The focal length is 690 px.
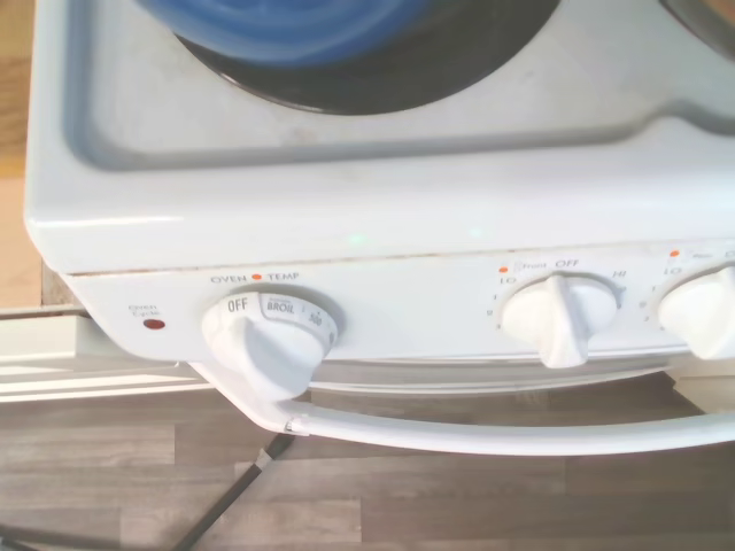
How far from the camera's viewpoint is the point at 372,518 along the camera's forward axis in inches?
46.71

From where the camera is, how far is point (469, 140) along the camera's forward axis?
271 millimetres

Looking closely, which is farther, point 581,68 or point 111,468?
point 111,468

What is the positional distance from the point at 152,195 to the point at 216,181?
0.024 meters

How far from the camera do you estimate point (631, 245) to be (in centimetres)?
28.0

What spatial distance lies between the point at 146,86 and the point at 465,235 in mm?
138

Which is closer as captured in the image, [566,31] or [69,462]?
[566,31]

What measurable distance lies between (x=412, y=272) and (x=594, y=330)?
0.092 metres

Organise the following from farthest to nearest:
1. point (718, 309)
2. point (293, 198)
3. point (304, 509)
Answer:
point (304, 509)
point (718, 309)
point (293, 198)

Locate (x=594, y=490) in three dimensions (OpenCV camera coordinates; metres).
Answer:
(0.372, 0.362, 1.189)

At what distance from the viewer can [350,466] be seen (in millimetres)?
1198

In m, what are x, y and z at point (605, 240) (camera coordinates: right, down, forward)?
(0.091, -0.016, 0.276)

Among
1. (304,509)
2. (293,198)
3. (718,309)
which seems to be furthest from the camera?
(304,509)

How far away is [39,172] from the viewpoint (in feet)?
0.849

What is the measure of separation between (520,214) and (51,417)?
1.177 m

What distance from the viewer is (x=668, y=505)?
3.893 ft

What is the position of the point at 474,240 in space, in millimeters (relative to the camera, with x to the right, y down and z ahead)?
(39, -16, 274)

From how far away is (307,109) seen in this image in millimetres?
269

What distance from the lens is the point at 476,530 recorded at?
1182 millimetres

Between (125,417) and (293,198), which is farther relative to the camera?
(125,417)

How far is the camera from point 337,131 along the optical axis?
27.0 cm

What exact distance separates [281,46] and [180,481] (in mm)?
1090

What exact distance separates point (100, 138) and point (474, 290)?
0.542ft
